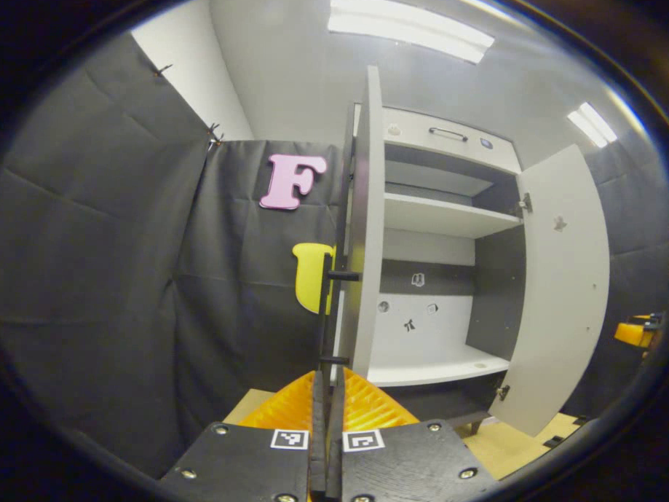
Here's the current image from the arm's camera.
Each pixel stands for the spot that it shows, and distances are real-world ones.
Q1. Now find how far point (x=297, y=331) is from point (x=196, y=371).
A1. approx. 182 mm

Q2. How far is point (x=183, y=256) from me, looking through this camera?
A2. approx. 294 mm

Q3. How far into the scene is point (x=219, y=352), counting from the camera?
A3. approx. 272 mm

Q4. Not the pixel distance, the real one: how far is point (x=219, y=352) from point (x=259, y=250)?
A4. approx. 178 mm

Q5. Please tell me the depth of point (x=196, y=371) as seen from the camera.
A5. approx. 261 mm

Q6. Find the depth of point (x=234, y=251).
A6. approx. 301 mm

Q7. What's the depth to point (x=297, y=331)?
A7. approx. 286 mm

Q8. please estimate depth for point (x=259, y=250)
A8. approx. 303 mm

